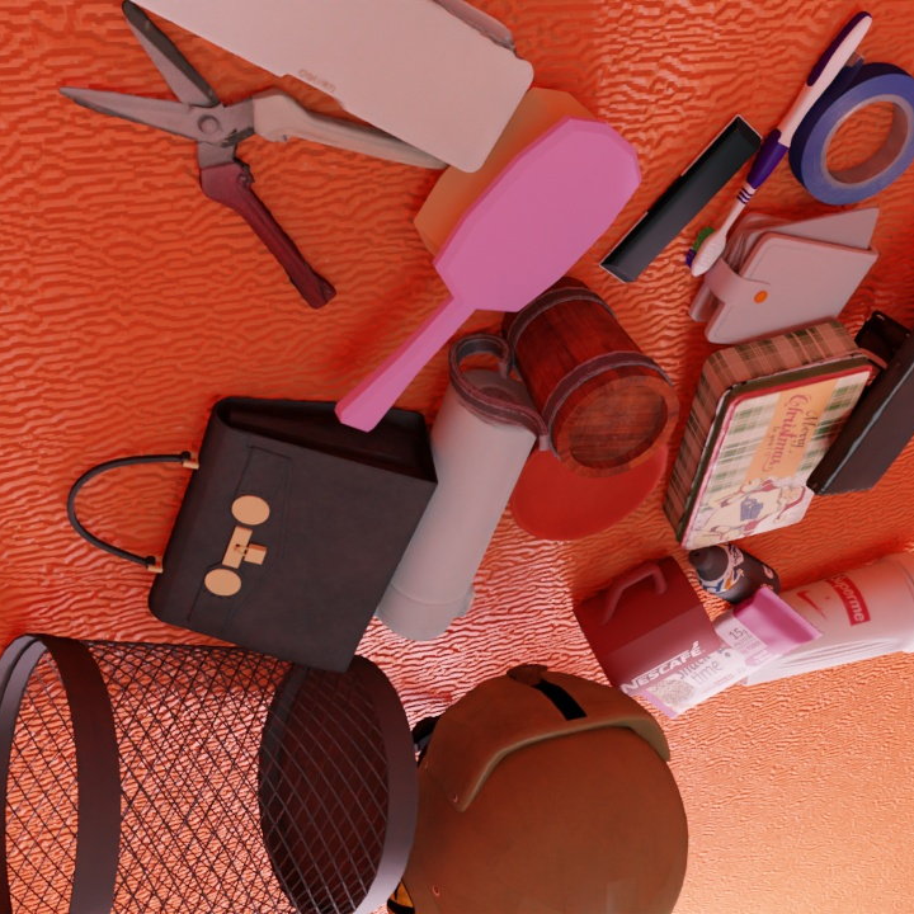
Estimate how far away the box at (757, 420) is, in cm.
86.5
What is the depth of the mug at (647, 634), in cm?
96.5
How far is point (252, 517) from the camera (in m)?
0.699
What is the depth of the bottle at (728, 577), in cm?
100.3
